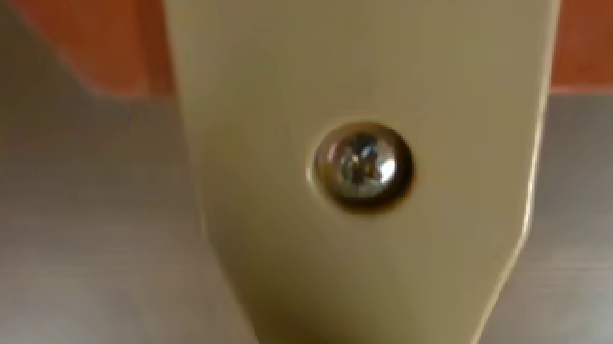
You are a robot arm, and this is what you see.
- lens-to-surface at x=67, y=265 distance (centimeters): 18.8
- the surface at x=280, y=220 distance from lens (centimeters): 6.3
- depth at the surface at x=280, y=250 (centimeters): 6.4
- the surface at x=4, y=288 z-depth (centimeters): 19.0
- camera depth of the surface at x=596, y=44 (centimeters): 5.6
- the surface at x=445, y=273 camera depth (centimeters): 6.4
